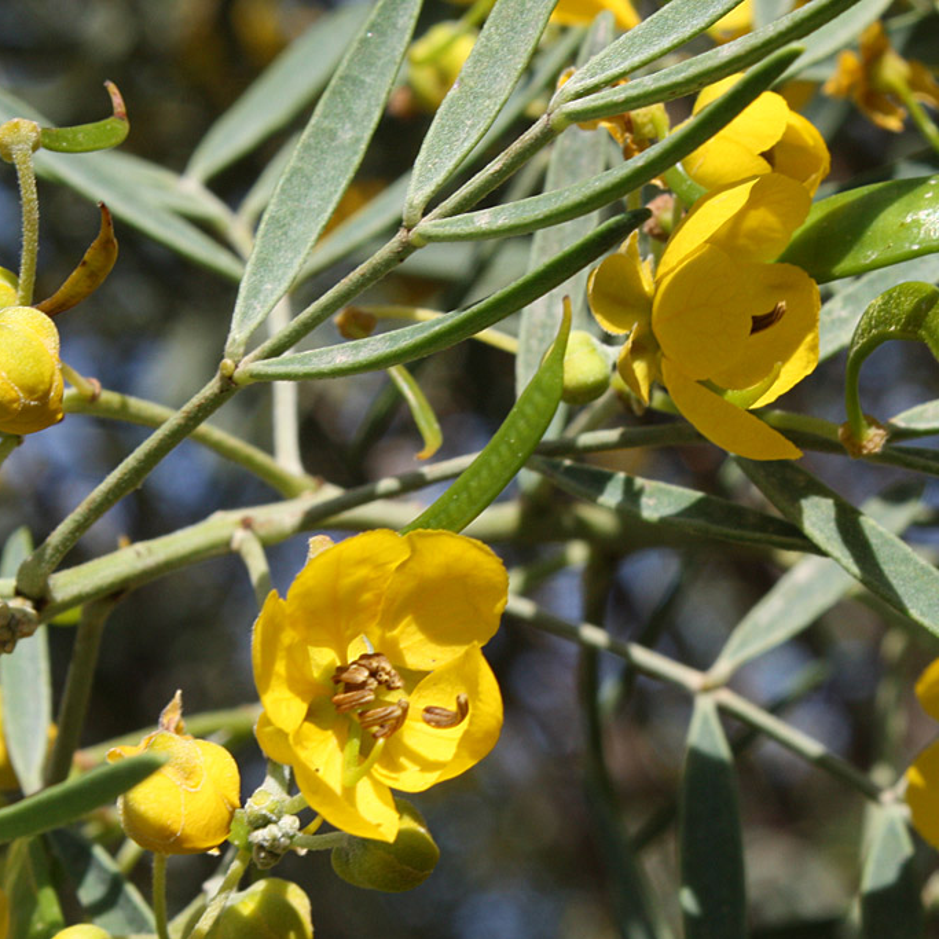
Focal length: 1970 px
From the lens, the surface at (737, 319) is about 11.7 centimetres away.
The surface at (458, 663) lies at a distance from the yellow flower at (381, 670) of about 0.5 centimetres.
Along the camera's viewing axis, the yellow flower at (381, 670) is 12.1 centimetres out.
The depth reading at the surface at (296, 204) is 12.6 centimetres.
